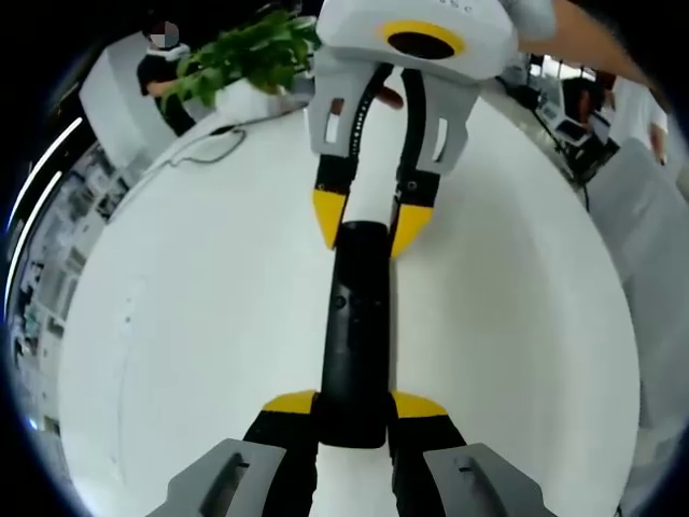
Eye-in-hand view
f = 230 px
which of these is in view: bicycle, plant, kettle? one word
Plant

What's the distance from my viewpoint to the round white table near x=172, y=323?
17.0 cm

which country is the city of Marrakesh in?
Marrakesh is in Morocco.

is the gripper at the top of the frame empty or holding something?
It's holding one end of a long black object between its yellow tips.

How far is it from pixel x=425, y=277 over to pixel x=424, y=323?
3.6 cm

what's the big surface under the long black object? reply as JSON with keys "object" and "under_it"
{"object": "long black object", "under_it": "white table"}

